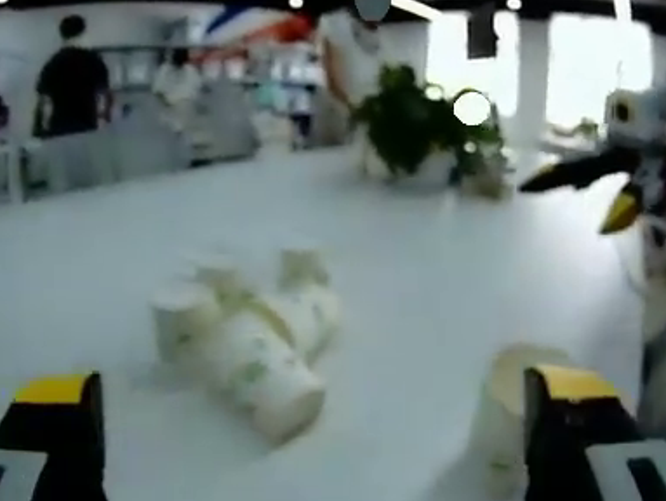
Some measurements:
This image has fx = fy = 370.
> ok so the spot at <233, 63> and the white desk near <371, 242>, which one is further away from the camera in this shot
the spot at <233, 63>
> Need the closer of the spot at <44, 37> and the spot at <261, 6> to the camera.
the spot at <44, 37>
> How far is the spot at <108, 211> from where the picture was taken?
about 0.705 metres
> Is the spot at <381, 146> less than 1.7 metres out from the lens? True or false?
true
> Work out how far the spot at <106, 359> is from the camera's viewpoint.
about 0.303 metres
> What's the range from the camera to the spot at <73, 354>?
about 0.300 metres
